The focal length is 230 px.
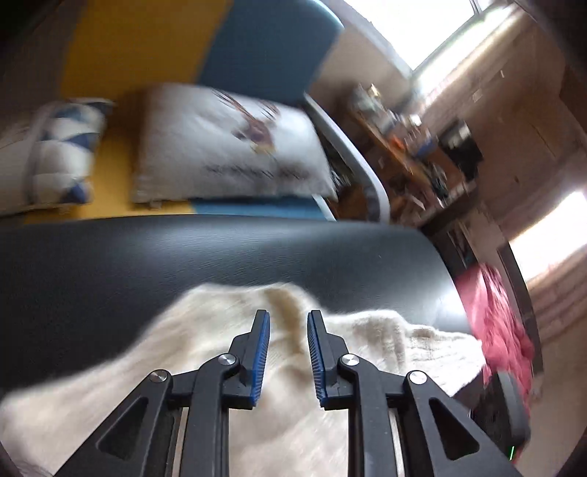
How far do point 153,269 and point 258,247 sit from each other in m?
0.100

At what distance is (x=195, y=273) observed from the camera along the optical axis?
0.166 m

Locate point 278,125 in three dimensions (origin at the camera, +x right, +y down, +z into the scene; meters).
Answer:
(-0.026, -0.316, 0.484)

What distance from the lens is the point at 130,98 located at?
35.3cm

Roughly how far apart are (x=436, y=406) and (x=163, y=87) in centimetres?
62.6

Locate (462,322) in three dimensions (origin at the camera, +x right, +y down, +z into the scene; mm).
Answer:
(446, 173, 432)

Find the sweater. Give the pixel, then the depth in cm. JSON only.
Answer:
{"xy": [205, 330], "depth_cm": 14.0}

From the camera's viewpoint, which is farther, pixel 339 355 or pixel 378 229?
pixel 378 229

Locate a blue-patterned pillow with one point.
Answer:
(58,154)

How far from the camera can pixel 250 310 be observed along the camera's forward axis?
0.548ft

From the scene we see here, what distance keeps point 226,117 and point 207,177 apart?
146mm

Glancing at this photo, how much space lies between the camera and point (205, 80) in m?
0.425

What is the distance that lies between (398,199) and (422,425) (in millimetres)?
1137

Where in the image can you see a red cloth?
[502,323]

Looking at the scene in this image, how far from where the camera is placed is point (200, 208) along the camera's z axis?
40.8cm

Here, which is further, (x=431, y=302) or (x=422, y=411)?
(x=431, y=302)

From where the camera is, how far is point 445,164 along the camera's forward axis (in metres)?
1.437

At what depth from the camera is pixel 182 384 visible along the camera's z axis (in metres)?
0.064

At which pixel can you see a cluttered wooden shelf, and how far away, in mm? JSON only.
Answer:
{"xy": [403, 146], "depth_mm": 938}

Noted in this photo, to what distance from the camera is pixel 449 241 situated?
2.016 m

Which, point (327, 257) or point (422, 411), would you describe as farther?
point (327, 257)
